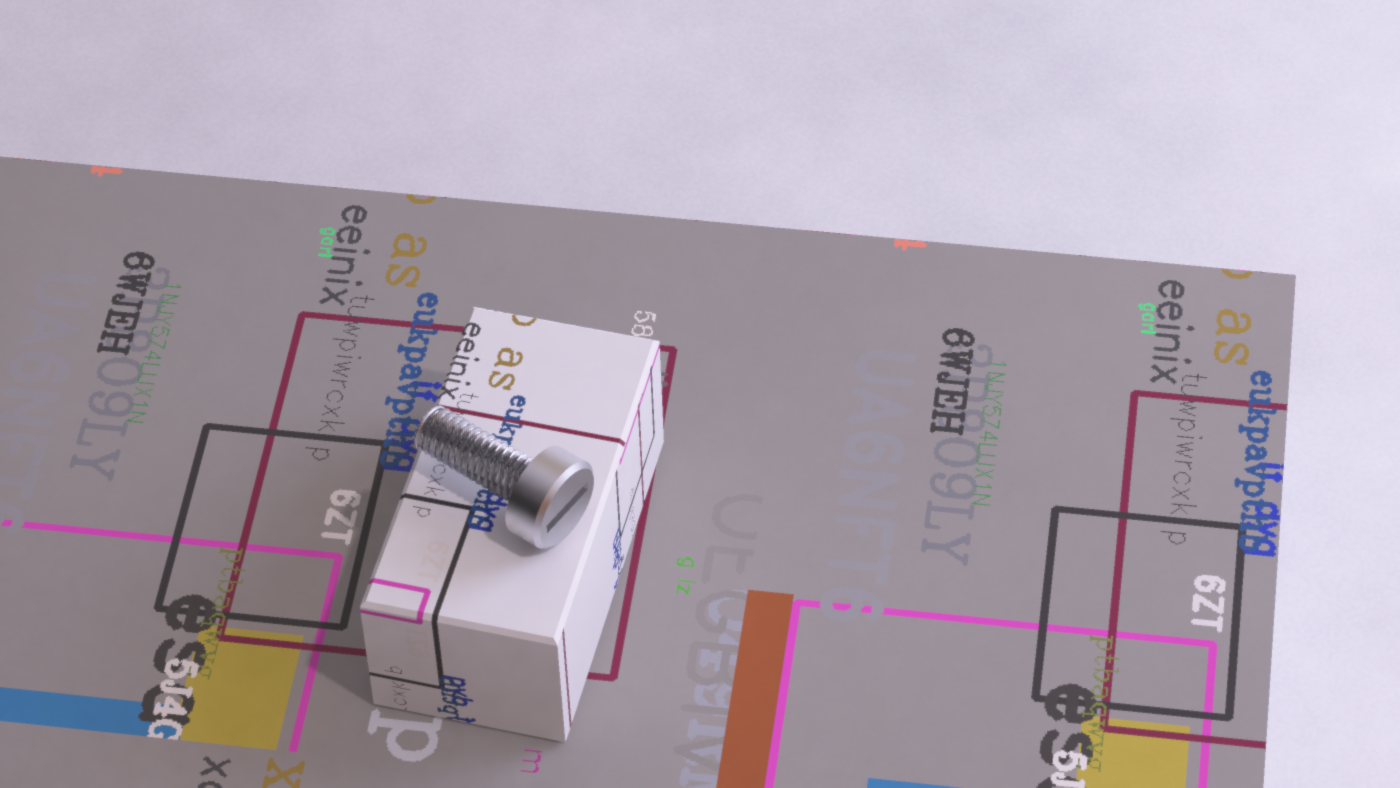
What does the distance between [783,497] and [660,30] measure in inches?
5.57

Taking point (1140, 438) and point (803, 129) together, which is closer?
point (1140, 438)

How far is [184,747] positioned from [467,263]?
0.108m

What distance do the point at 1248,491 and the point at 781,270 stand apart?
0.297 ft

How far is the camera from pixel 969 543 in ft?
2.211

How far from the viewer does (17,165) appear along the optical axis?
28.73 inches

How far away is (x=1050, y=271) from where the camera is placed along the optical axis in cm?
71.0

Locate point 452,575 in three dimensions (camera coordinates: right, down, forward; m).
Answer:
(-0.038, 0.028, 0.637)

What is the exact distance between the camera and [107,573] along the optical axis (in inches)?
26.52

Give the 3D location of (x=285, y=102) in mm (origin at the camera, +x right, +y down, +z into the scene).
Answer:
(-78, -55, 781)

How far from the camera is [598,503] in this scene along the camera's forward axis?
2.118ft

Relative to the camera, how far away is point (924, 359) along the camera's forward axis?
698mm

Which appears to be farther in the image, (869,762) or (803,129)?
(803,129)

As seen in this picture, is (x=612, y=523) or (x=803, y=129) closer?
(x=612, y=523)

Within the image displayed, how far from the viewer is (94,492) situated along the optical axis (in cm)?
68.4

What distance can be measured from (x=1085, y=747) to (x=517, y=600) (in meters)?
0.093

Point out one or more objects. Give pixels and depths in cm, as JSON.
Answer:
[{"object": "bolt", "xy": [514, 477], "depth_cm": 63.6}]

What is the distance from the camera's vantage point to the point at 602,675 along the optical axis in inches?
25.95
